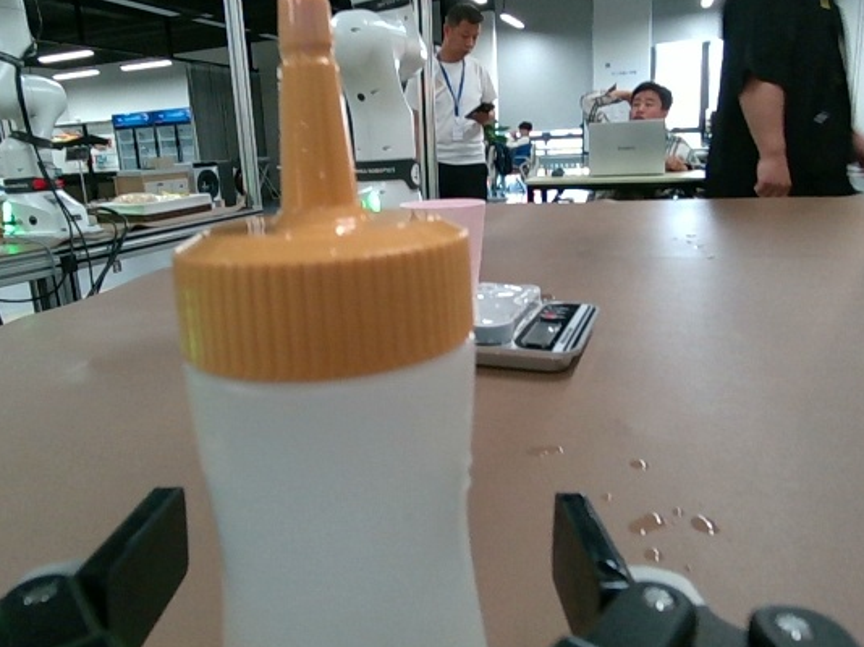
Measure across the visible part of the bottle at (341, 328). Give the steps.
Real size ≈ 4.7 cm
Opposite edges: (181, 335), (470, 323)
Size in pixels = √((470 - 181)² + (335 - 323)²) = 289 px
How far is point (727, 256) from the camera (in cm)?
87.0
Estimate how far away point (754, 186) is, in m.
1.620
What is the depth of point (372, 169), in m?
1.098
